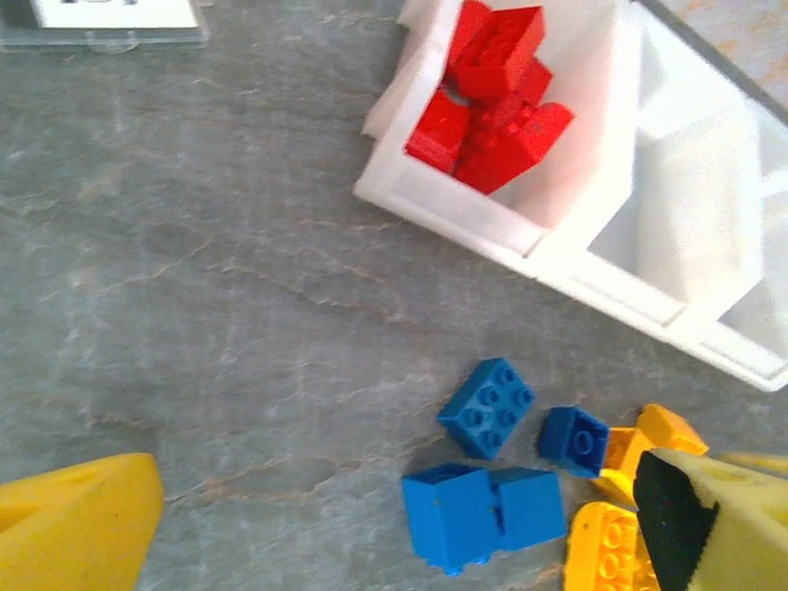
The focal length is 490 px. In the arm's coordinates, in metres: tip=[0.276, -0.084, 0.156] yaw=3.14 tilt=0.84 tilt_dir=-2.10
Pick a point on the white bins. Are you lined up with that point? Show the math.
White bins: at (468, 222)
Spot straight below the gripper: (238, 445)
Gap right in the picture ≈ 0.104 m
Gap up in the picture ≈ 0.112 m
Picture right, in the arm's axes = (cos(yaw), sin(yaw)) = (cos(3.14), sin(3.14)) = (-1.000, 0.002)
Picture up, in the arm's axes = (-sin(yaw), cos(yaw)) = (-0.002, -1.000)
Move = gap right * picture right + gap up * picture up = 0.104 * (-1.000, 0.002) + 0.112 * (-0.002, -1.000) = (-0.104, -0.112) m
New position = tip + move = (0.276, -0.084) + (-0.104, -0.112) = (0.172, -0.196) m
Length of the move = sqrt((-0.104)^2 + (-0.112)^2) = 0.153 m
Lined up (within 0.02 m)? 0.153 >= 0.02, so no
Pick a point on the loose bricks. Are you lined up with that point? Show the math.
Loose bricks: at (486, 408)
Spot straight below the gripper: (238, 445)
Gap right in the picture ≈ 0.125 m
Gap up in the picture ≈ 0.016 m
Picture right, in the arm's axes = (cos(yaw), sin(yaw)) = (cos(3.14), sin(3.14)) = (-1.000, 0.002)
Picture up, in the arm's axes = (-sin(yaw), cos(yaw)) = (-0.002, -1.000)
Move = gap right * picture right + gap up * picture up = 0.125 * (-1.000, 0.002) + 0.016 * (-0.002, -1.000) = (-0.125, -0.016) m
New position = tip + move = (0.276, -0.084) + (-0.125, -0.016) = (0.151, -0.100) m
Length of the move = sqrt((-0.125)^2 + (-0.016)^2) = 0.126 m
Lined up (within 0.02 m)? 0.126 >= 0.02, so no
